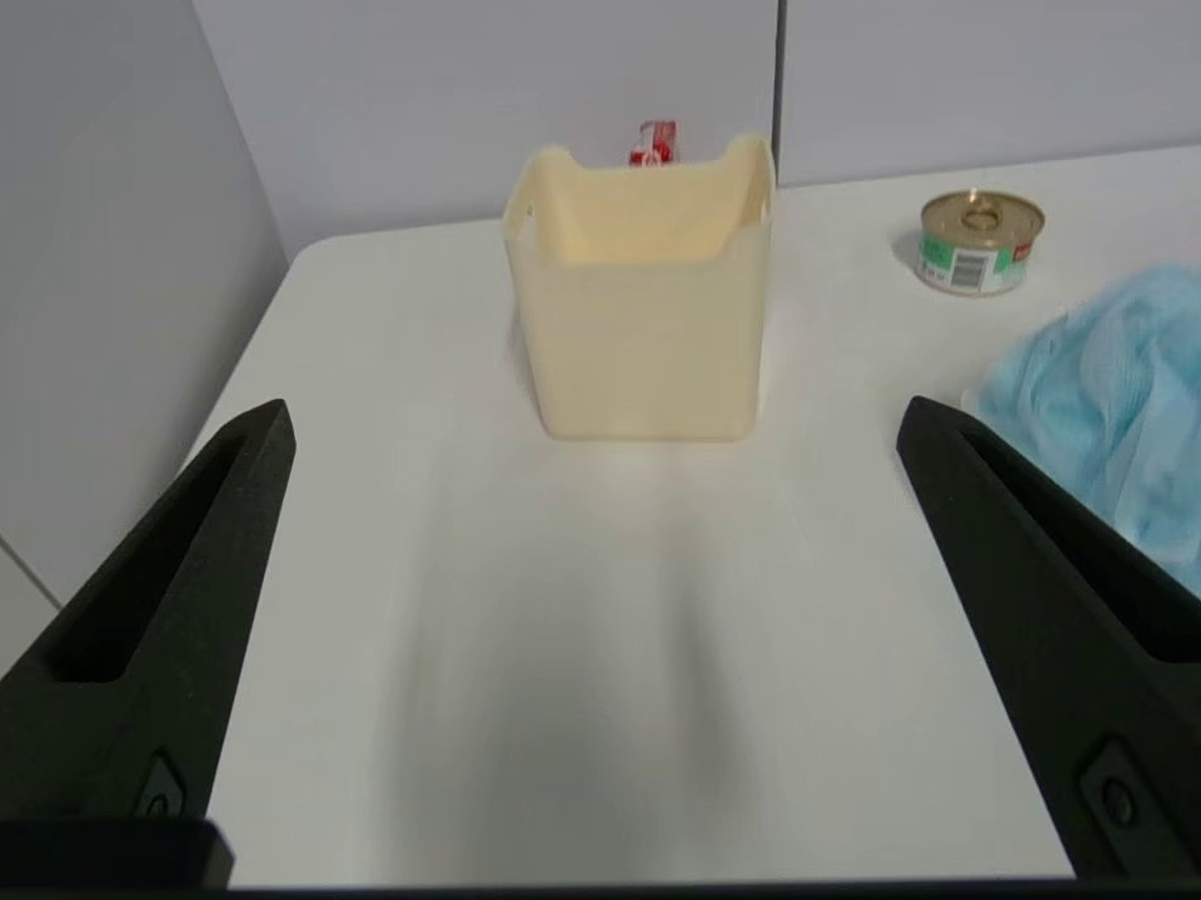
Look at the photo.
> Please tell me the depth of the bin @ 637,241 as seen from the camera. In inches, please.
16.8 in.
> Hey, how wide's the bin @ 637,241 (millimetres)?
I'd say 108 mm.
